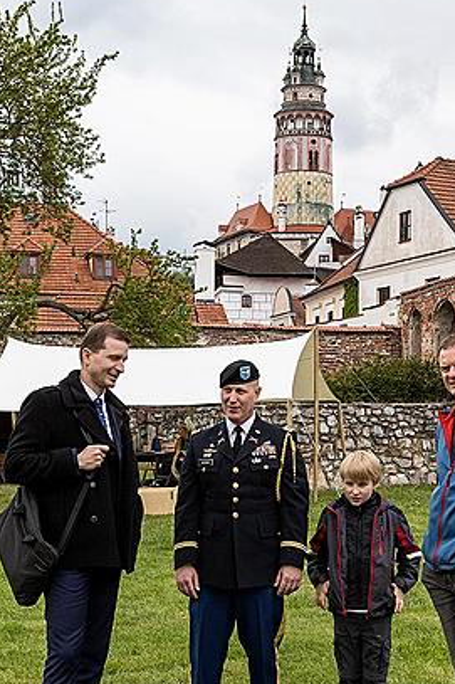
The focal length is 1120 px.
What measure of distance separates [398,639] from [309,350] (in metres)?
9.47

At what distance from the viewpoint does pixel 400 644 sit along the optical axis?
285 inches

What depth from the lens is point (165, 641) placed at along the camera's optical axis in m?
7.41

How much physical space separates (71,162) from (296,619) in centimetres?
1698

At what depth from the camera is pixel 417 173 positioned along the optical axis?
3641 centimetres

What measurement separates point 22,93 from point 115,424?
63.5ft

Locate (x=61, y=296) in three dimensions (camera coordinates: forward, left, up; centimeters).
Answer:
(3509, 516, 140)

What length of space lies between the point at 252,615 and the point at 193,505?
573mm

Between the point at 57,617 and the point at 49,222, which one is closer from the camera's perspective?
the point at 57,617

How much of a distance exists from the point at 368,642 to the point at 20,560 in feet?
5.58

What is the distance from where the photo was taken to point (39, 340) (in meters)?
26.3

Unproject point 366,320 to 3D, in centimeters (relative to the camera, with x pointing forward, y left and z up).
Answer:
(3880, -482, 75)

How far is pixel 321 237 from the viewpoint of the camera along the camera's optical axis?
78.2 metres

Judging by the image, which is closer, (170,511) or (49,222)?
(170,511)

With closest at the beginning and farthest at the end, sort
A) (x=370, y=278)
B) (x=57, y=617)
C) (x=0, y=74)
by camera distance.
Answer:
(x=57, y=617) < (x=0, y=74) < (x=370, y=278)

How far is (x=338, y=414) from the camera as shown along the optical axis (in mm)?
18457

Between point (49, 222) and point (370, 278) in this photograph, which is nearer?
point (49, 222)

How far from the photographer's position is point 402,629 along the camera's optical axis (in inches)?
304

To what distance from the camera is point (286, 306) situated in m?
62.4

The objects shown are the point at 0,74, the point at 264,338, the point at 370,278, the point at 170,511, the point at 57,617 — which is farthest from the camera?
the point at 370,278

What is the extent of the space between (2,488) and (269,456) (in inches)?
630

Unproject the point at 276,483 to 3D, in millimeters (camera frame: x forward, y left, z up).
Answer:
(5083, -222, -643)

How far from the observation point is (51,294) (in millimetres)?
34756
